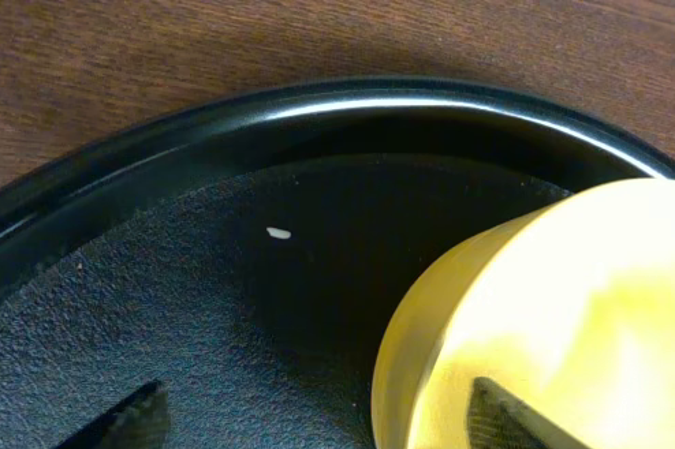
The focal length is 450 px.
Q1. I'm aiming for the shallow black tray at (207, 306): left or right from here?
A1. left

